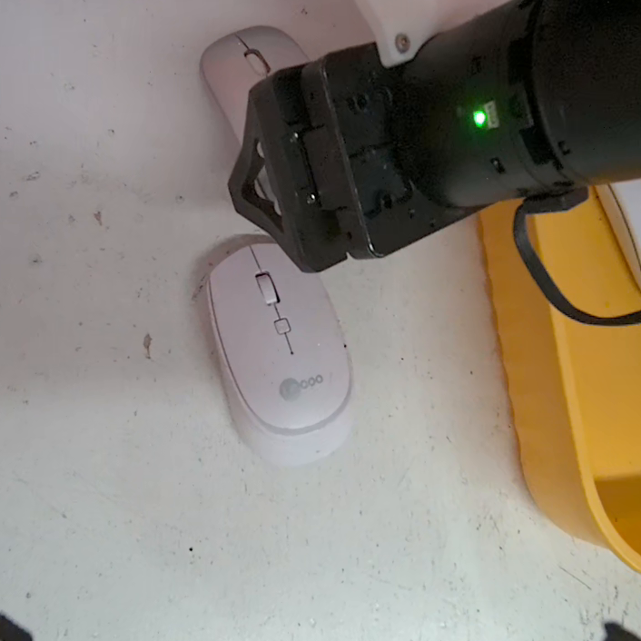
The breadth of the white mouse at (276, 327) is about 5.7 cm.
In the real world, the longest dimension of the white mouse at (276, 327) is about 9.9 cm.
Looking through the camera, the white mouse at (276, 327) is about 27.6 cm away.
